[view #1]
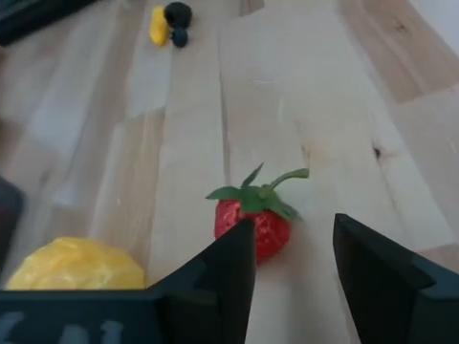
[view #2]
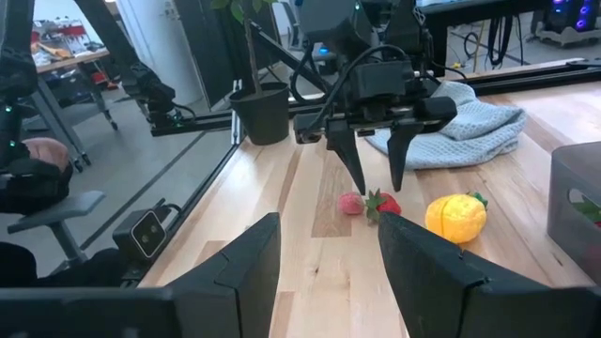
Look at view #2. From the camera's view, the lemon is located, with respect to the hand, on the right.
